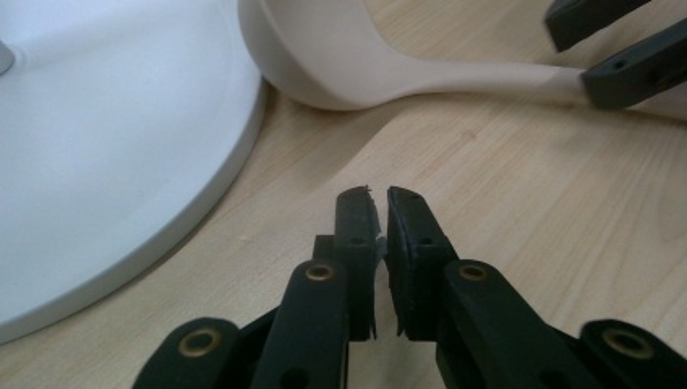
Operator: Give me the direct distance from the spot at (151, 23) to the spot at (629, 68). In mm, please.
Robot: 188
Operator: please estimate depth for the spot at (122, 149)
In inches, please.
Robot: 4.8
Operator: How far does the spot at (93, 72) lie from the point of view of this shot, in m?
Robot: 0.136
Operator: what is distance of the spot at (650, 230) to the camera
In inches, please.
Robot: 5.4
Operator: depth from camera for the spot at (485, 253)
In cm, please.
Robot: 12.7
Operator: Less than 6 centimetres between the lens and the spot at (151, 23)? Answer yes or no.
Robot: No.
